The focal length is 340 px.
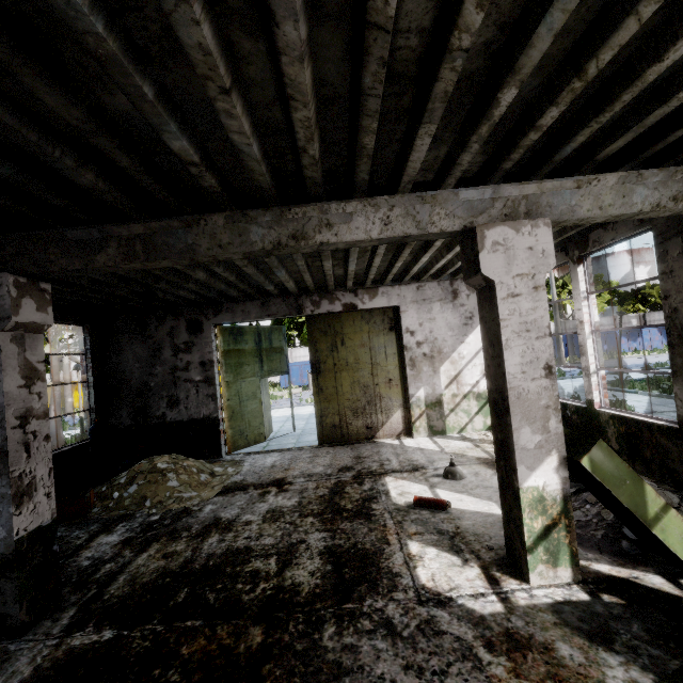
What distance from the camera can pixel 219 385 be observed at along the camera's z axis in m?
10.2

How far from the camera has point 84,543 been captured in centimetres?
559

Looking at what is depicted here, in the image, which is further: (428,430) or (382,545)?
(428,430)

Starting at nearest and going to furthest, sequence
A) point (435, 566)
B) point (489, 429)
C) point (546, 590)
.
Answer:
point (546, 590), point (435, 566), point (489, 429)

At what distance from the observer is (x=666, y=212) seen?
4051 millimetres

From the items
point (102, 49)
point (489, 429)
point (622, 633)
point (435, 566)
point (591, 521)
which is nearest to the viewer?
point (102, 49)

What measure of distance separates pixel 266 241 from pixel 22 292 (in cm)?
285

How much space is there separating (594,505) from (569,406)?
343 centimetres

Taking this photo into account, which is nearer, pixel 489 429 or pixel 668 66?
pixel 668 66

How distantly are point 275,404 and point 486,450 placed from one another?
47.1ft

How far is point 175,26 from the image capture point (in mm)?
1819

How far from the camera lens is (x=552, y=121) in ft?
9.77

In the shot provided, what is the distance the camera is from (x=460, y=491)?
20.0 feet

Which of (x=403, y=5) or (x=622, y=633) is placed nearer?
(x=403, y=5)

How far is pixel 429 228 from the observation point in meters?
3.89

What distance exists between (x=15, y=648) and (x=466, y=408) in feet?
31.4

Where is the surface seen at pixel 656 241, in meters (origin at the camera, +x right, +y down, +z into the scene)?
(4.89, -1.55, 5.29)

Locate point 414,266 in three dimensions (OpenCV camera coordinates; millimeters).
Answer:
(1702, -1752, 7953)

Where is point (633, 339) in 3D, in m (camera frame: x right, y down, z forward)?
(25.73, -0.14, 30.11)

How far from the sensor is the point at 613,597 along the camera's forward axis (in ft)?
11.1

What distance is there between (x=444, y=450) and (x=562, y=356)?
78.6ft

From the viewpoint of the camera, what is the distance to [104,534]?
5863 mm

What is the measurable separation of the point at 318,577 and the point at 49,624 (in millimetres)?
3007
